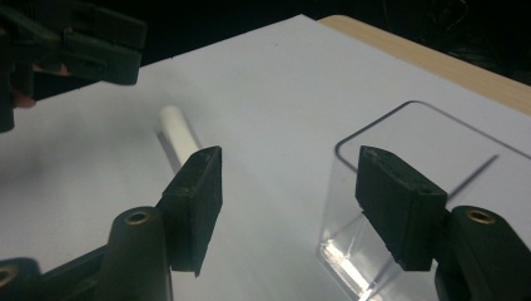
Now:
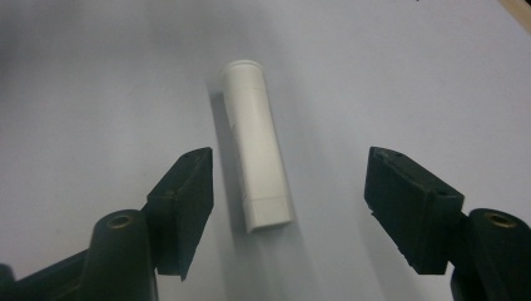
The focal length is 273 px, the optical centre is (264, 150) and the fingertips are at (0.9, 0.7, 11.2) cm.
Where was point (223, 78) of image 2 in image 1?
[159, 119]
